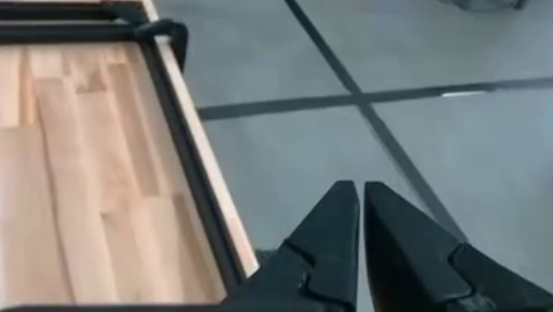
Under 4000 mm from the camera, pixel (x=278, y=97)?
yep
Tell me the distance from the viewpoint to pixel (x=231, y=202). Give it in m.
Pixel (x=231, y=202) sits about 0.569 m away.
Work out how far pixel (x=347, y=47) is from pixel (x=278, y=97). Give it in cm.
approx 60.9 cm
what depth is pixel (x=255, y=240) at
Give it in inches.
Estimated at 62.5 in.
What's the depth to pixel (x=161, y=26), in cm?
Approximately 72.3 cm.
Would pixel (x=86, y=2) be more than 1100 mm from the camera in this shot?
nope
